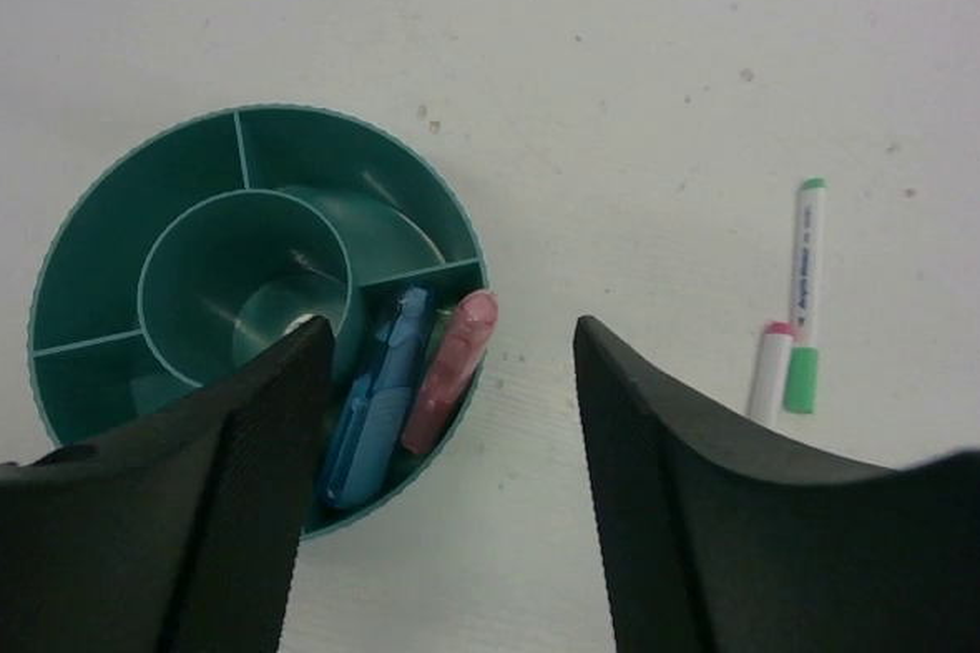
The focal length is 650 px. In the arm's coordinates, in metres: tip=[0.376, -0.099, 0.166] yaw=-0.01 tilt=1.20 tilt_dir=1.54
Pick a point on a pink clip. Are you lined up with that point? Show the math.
Pink clip: at (452, 368)
Where the gripper would land if lowered straight down: (442, 404)
Gap right in the picture: about 0.003 m
Gap up in the picture: about 0.009 m
Picture right, in the arm's axes = (cos(yaw), sin(yaw)) = (cos(-0.01), sin(-0.01)) = (1.000, -0.010)
Picture up, in the arm's axes = (-sin(yaw), cos(yaw)) = (0.010, 1.000)
Move = gap right * picture right + gap up * picture up = 0.003 * (1.000, -0.010) + 0.009 * (0.010, 1.000) = (0.003, 0.009) m
Goal = tip + move = (0.376, -0.099) + (0.003, 0.009) = (0.379, -0.090) m
Distance to move = sqrt(0.003^2 + 0.009^2) = 0.009 m
Lined up (within 0.02 m)? 0.009 < 0.02, so yes
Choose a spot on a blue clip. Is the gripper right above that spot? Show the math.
Blue clip: at (376, 396)
Where the gripper would land if lowered straight down: (442, 404)
Gap right in the picture: about -0.022 m
Gap up in the picture: about 0.005 m
Picture right, in the arm's axes = (cos(yaw), sin(yaw)) = (cos(-0.01), sin(-0.01)) = (1.000, -0.010)
Picture up, in the arm's axes = (-sin(yaw), cos(yaw)) = (0.010, 1.000)
Move = gap right * picture right + gap up * picture up = -0.022 * (1.000, -0.010) + 0.005 * (0.010, 1.000) = (-0.022, 0.005) m
Goal = tip + move = (0.376, -0.099) + (-0.022, 0.005) = (0.354, -0.094) m
Distance to move = sqrt((-0.022)^2 + 0.005^2) = 0.023 m
Lined up (within 0.02 m)? 0.023 >= 0.02, so no
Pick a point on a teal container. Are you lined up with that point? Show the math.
Teal container: at (108, 213)
Where the gripper would land if lowered straight down: (442, 404)
Gap right in the picture: about -0.123 m
Gap up in the picture: about 0.068 m
Picture right, in the arm's axes = (cos(yaw), sin(yaw)) = (cos(-0.01), sin(-0.01)) = (1.000, -0.010)
Picture up, in the arm's axes = (-sin(yaw), cos(yaw)) = (0.010, 1.000)
Move = gap right * picture right + gap up * picture up = -0.123 * (1.000, -0.010) + 0.068 * (0.010, 1.000) = (-0.122, 0.069) m
Goal = tip + move = (0.376, -0.099) + (-0.122, 0.069) = (0.254, -0.030) m
Distance to move = sqrt((-0.122)^2 + 0.069^2) = 0.140 m
Lined up (within 0.02 m)? 0.140 >= 0.02, so no
